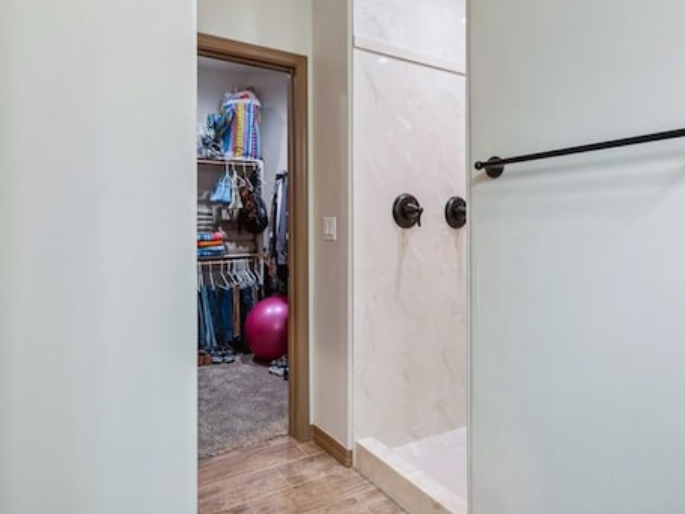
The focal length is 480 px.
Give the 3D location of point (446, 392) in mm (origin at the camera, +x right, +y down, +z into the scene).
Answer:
(558, 722, 2586)

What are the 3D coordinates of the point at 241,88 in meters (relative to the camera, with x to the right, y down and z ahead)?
(-1.00, -1.69, 4.67)

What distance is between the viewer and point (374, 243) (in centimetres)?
231

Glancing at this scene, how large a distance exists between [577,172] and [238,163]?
11.8ft

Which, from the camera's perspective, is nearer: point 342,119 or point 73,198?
point 73,198

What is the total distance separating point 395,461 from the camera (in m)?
2.10

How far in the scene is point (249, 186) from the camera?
454cm

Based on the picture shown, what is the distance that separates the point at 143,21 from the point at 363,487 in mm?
1966

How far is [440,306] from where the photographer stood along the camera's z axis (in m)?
2.55

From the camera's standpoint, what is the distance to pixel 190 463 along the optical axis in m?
0.96

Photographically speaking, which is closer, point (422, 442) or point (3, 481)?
point (3, 481)

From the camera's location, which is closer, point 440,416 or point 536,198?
point 536,198

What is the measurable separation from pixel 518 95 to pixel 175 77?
0.97m

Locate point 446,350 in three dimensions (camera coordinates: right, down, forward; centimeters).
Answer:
(56, 50, 258)

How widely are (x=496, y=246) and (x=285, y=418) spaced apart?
1.91 meters

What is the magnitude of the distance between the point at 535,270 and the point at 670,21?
2.19 feet

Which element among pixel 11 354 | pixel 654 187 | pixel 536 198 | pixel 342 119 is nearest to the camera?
pixel 11 354

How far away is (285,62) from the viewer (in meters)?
2.42

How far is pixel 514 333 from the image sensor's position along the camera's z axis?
4.65 feet

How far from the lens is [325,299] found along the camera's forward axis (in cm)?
244

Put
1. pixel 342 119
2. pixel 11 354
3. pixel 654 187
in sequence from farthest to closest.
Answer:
pixel 342 119 > pixel 654 187 > pixel 11 354

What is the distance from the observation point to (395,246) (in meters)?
2.38

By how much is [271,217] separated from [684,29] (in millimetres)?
3830
